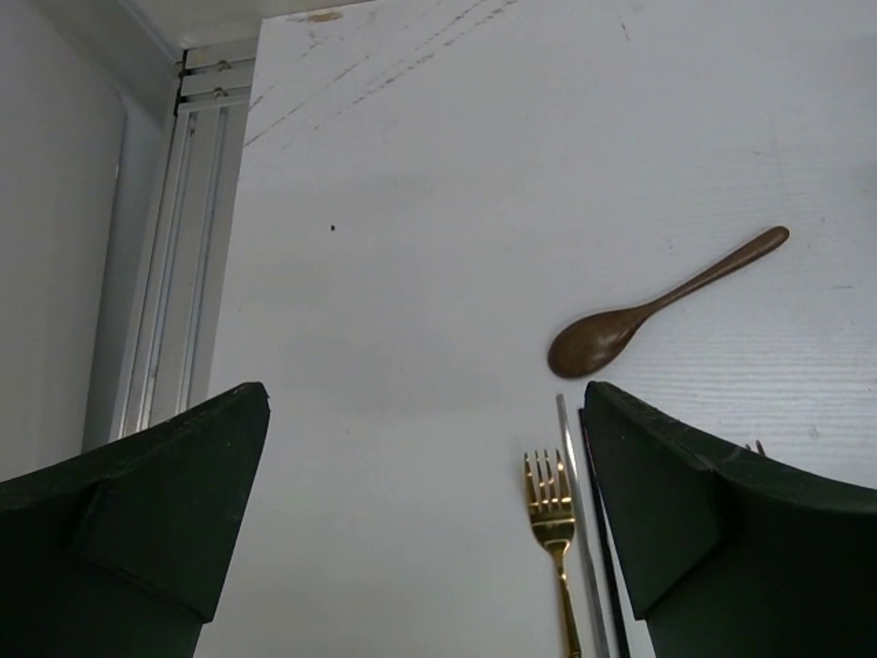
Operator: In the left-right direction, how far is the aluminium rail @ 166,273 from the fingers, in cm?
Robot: Something like 21.2 cm left.
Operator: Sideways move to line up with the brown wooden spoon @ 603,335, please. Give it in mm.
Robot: Probably 101 mm right.
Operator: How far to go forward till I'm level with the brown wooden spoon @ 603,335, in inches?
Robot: Around 4.6 in to go.
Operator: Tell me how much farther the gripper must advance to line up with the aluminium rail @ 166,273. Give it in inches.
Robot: 8.8 in or so.
